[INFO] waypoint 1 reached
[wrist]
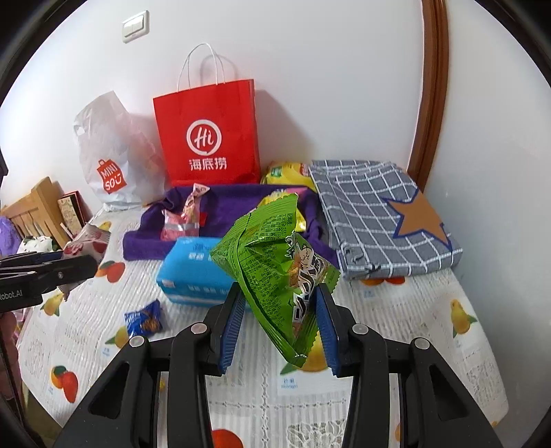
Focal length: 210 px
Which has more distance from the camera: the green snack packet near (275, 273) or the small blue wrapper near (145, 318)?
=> The more distant is the small blue wrapper.
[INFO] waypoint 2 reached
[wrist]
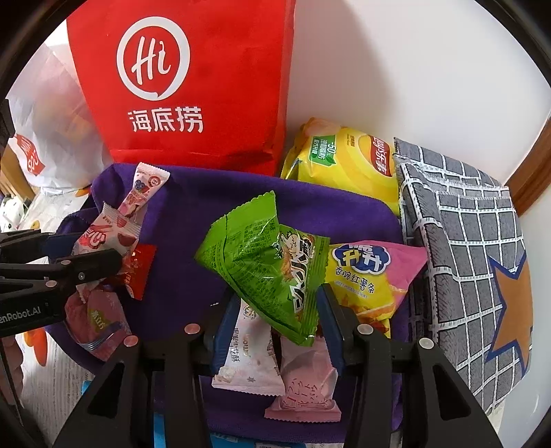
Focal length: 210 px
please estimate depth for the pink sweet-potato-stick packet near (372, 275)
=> About 11.5 cm.
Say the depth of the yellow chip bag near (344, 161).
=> About 20.4 cm from the camera.
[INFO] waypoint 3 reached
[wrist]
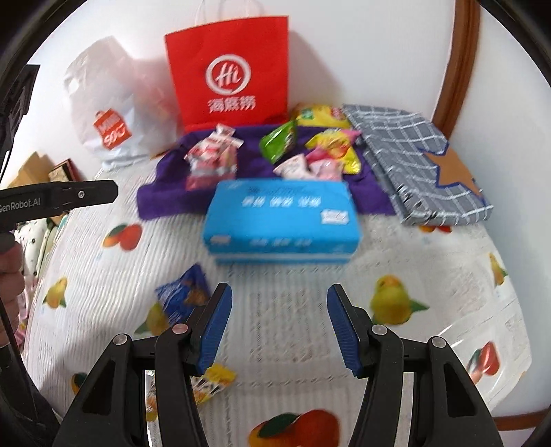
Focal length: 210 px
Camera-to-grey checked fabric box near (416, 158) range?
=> Around 34.8 cm.
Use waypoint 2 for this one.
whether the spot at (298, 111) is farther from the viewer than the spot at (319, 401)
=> Yes.
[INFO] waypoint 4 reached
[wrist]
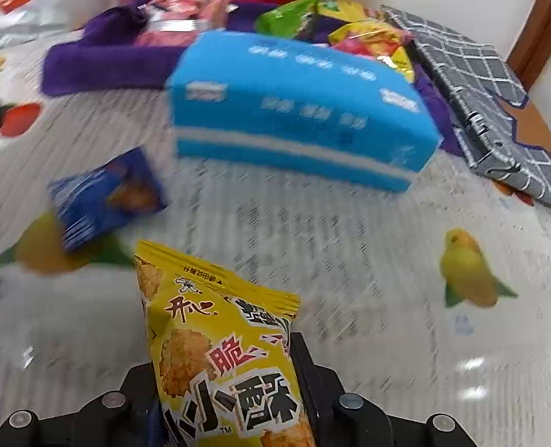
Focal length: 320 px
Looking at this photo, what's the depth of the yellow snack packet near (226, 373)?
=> The camera is 6.8 cm from the yellow snack packet near (226, 373).
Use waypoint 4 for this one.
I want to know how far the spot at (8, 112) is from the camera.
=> It's 19.4 cm away.
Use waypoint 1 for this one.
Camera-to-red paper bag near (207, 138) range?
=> 40.7 cm from the camera.
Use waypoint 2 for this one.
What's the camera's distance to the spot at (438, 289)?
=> 12.1 cm from the camera.
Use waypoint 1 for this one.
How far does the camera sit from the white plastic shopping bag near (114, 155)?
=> I'd estimate 36.1 cm.
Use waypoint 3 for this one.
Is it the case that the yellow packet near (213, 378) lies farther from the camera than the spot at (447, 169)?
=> No.
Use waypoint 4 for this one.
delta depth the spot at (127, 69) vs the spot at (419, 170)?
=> Approximately 2.8 cm.
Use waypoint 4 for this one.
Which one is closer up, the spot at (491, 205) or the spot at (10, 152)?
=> Closer: the spot at (10, 152)
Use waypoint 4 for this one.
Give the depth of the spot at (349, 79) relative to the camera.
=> 17.1 cm from the camera.
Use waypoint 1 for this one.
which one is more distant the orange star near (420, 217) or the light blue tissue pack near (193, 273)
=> The orange star sits farther back.
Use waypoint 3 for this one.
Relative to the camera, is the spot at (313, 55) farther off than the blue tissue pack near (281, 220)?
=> Yes.
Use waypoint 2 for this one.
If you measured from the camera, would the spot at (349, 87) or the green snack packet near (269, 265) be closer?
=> The green snack packet near (269, 265).
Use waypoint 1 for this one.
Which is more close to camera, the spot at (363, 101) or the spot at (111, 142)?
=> The spot at (111, 142).
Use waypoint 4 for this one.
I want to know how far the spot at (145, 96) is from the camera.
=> About 22.3 cm from the camera.
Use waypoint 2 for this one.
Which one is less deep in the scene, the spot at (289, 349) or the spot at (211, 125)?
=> It looks like the spot at (289, 349) is nearer.
